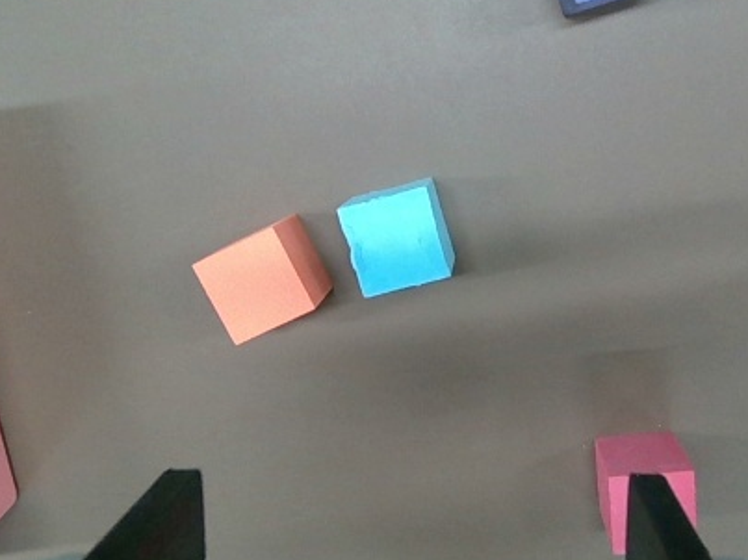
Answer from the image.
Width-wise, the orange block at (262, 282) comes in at 7.8 centimetres.
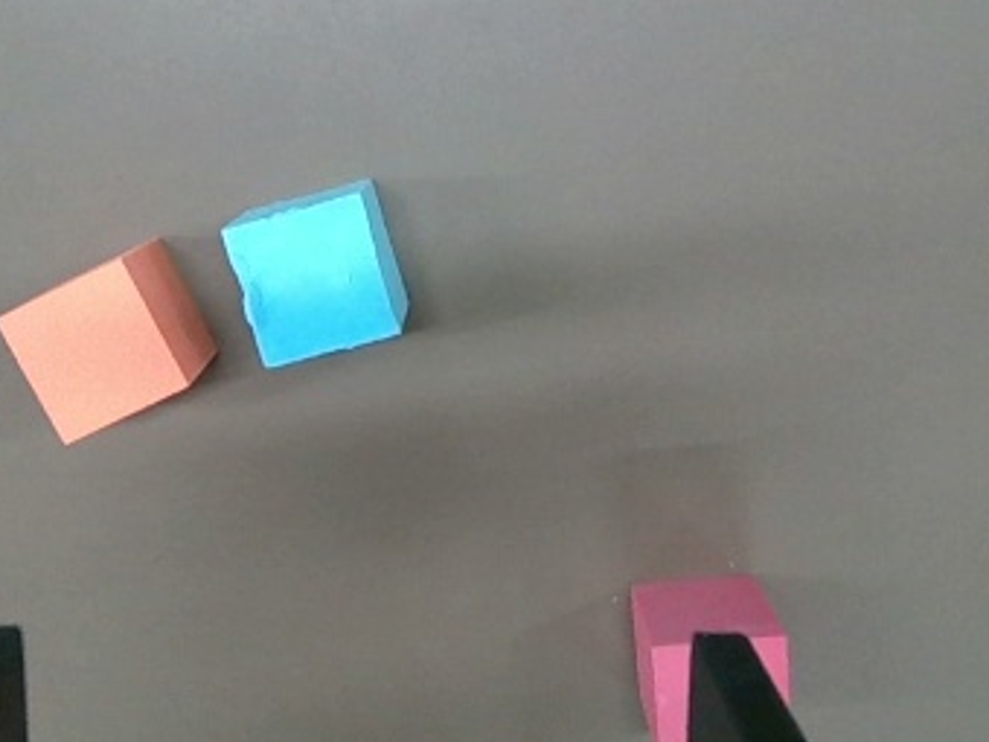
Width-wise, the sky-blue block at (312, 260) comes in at 6.1 centimetres.
